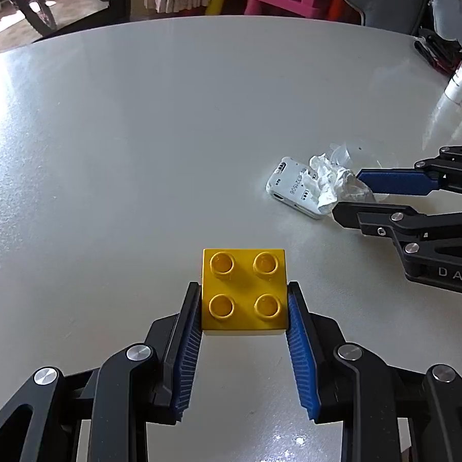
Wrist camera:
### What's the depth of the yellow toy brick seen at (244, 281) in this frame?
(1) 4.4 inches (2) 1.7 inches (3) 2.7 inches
1

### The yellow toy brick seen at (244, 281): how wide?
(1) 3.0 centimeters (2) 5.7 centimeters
1

